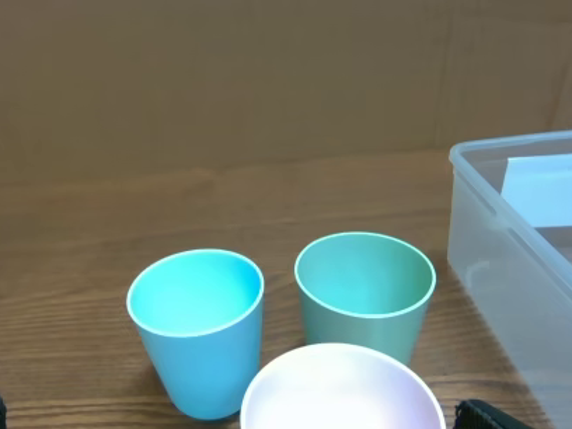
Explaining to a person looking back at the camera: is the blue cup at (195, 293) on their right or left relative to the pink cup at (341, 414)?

right

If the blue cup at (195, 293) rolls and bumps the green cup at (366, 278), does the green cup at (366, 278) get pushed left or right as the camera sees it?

right

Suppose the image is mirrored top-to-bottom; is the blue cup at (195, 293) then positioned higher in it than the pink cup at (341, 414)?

no

